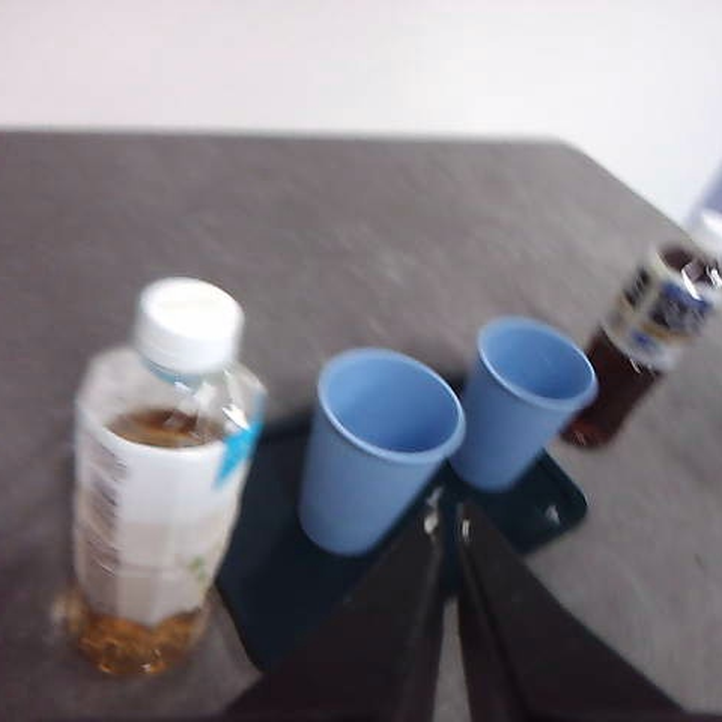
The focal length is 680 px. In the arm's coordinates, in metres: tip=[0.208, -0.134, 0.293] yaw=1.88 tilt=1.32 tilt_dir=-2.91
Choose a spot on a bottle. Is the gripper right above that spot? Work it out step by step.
Bottle: at (166, 405)
Spot straight below the gripper: below the image
Gap right in the image ≈ -0.079 m
Gap up in the image ≈ 0.103 m
Image right, in the arm's axes = (cos(yaw), sin(yaw)) = (cos(1.88), sin(1.88)) = (-0.304, 0.953)
Image up, in the arm's axes = (-sin(yaw), cos(yaw)) = (-0.953, -0.304)
Move = gap right * image right + gap up * image up = -0.079 * (-0.304, 0.953) + 0.103 * (-0.953, -0.304) = (-0.074, -0.107) m
New position = tip + move = (0.208, -0.134) + (-0.074, -0.107) = (0.134, -0.241) m
Length of the move = sqrt((-0.074)^2 + (-0.107)^2) = 0.130 m
Lined up (within 0.02 m)? 0.130 >= 0.02, so no
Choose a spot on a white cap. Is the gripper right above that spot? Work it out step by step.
White cap: at (190, 322)
Spot straight below the gripper: below the image
Gap right in the image ≈ -0.075 m
Gap up in the image ≈ 0.110 m
Image right, in the arm's axes = (cos(yaw), sin(yaw)) = (cos(1.88), sin(1.88)) = (-0.304, 0.953)
Image up, in the arm's axes = (-sin(yaw), cos(yaw)) = (-0.953, -0.304)
Move = gap right * image right + gap up * image up = -0.075 * (-0.304, 0.953) + 0.110 * (-0.953, -0.304) = (-0.082, -0.105) m
New position = tip + move = (0.208, -0.134) + (-0.082, -0.105) = (0.126, -0.239) m
Length of the move = sqrt((-0.082)^2 + (-0.105)^2) = 0.133 m
Lined up (within 0.02 m)? 0.133 >= 0.02, so no
